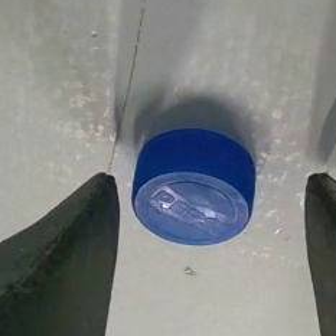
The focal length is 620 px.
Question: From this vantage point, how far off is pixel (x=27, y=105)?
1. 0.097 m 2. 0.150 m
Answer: 2. 0.150 m

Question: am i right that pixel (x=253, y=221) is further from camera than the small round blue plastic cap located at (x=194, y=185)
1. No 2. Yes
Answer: 2. Yes

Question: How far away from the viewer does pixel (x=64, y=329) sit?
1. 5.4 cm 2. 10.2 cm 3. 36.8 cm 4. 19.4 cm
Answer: 2. 10.2 cm

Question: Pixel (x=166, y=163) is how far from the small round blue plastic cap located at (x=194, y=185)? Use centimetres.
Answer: 0.8 cm

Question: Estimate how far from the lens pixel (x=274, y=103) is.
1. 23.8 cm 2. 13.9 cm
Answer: 2. 13.9 cm

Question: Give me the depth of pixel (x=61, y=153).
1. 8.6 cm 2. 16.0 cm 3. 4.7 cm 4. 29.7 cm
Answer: 2. 16.0 cm

